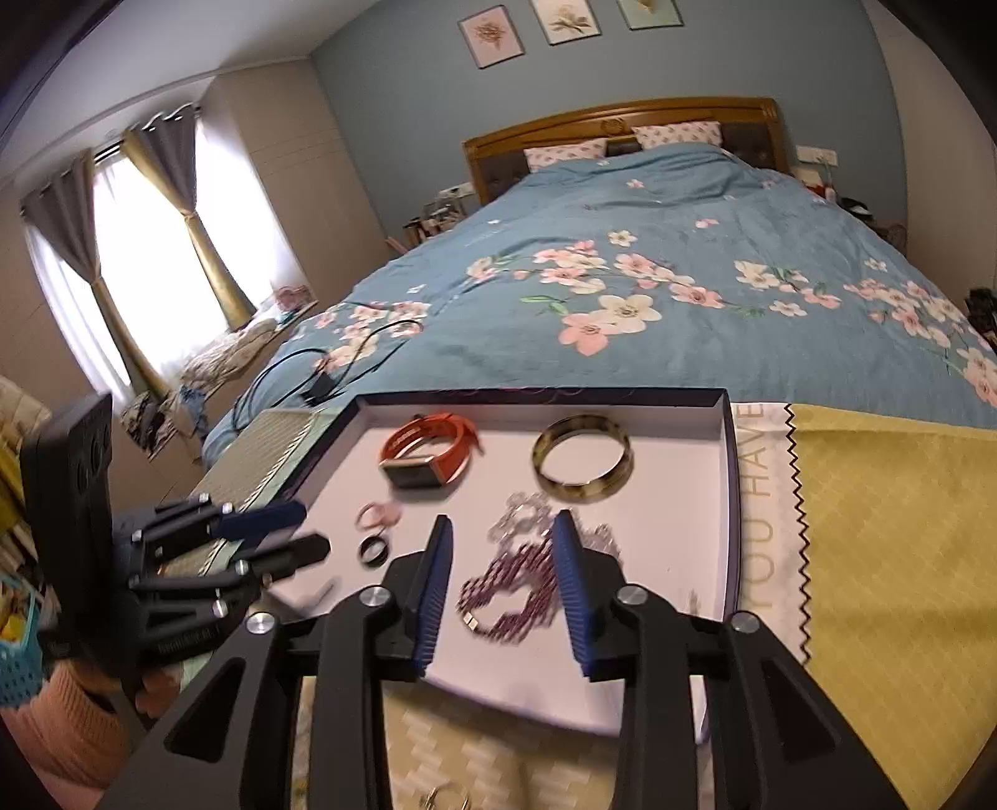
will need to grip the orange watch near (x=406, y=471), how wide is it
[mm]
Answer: Looks like 69 millimetres.
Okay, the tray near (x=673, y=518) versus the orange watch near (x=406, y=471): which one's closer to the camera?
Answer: It's the tray.
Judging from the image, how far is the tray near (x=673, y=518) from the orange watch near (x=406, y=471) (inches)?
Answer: ~6.6 inches
